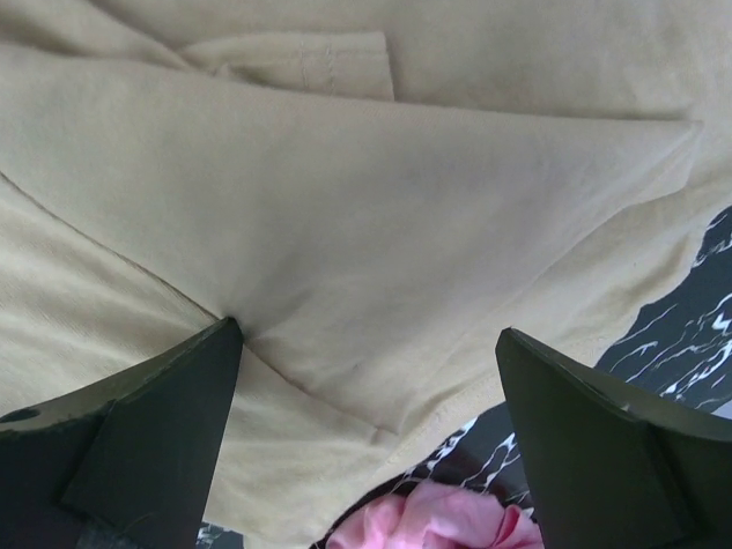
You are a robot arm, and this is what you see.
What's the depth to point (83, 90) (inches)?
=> 4.0 inches
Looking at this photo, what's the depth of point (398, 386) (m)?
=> 0.178 metres
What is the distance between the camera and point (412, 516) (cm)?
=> 21.6 centimetres
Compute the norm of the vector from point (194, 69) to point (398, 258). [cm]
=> 7.6 centimetres
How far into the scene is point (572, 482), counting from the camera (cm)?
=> 9.5 centimetres
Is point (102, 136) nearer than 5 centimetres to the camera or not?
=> no
